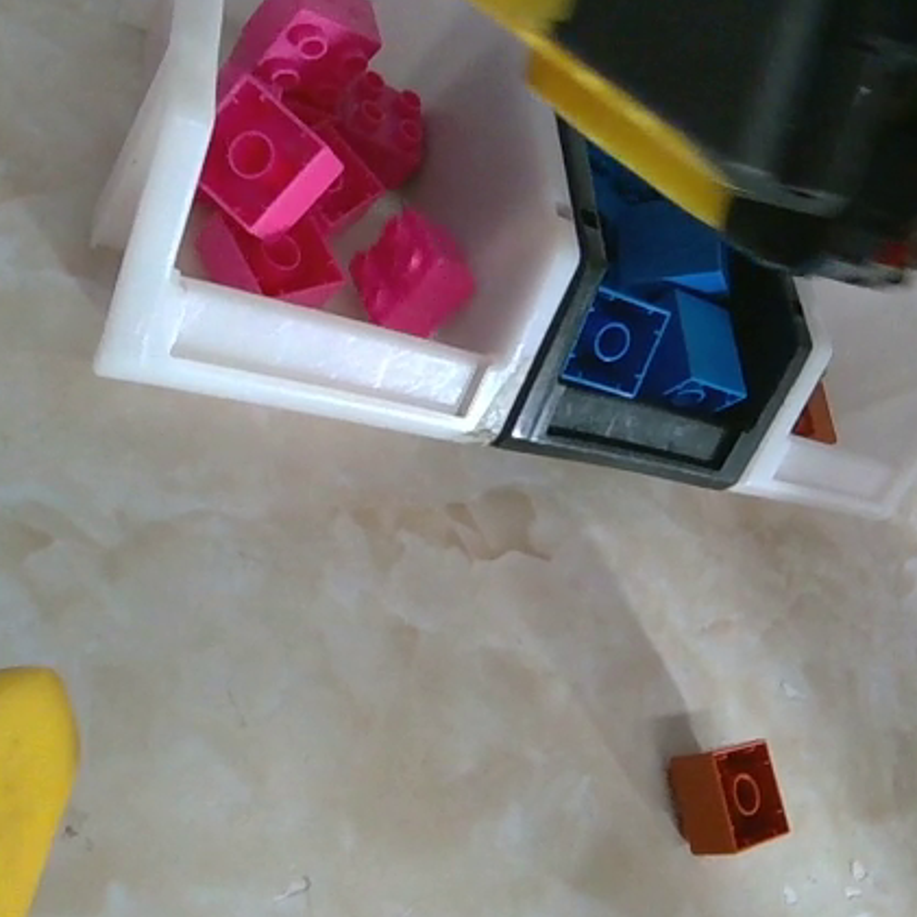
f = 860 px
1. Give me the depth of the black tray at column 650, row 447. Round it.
About 31 centimeters from the camera.
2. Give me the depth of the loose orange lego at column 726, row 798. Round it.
About 29 centimeters from the camera.
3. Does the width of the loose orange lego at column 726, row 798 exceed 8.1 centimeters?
No.
